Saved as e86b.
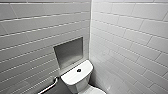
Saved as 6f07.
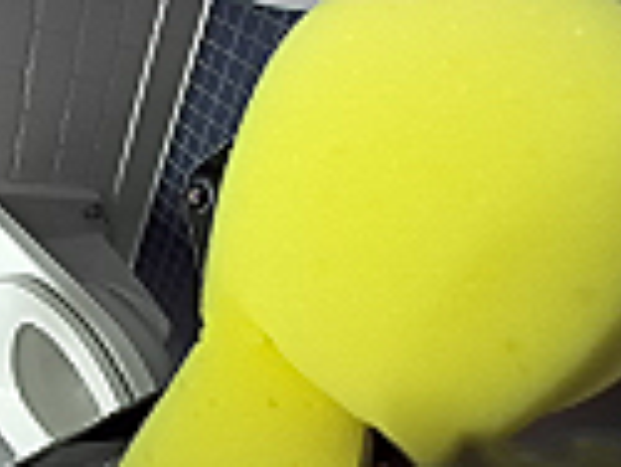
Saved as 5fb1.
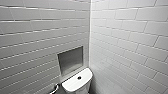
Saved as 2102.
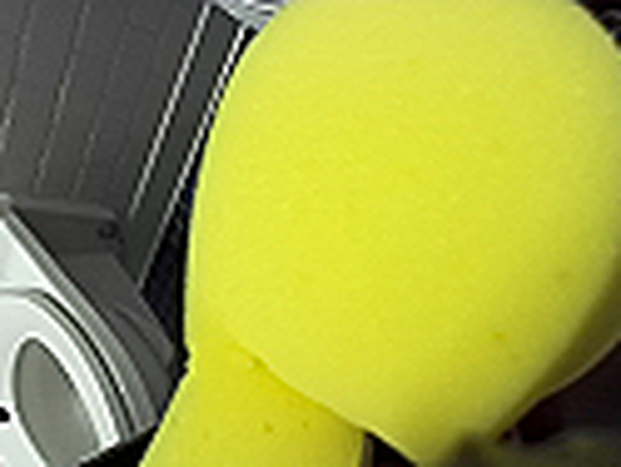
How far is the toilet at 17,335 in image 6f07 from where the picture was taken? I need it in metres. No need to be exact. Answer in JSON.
{"result_m": 0.79}
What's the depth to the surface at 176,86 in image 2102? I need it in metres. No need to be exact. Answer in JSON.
{"result_m": 1.11}
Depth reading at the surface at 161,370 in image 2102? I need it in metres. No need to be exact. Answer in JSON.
{"result_m": 0.75}
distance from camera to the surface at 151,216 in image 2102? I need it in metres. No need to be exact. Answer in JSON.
{"result_m": 1.18}
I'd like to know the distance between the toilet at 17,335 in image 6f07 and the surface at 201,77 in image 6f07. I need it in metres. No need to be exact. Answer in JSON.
{"result_m": 0.65}
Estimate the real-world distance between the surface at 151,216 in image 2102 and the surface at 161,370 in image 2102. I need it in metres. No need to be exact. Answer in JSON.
{"result_m": 0.53}
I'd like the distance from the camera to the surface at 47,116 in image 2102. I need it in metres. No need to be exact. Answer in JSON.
{"result_m": 0.96}
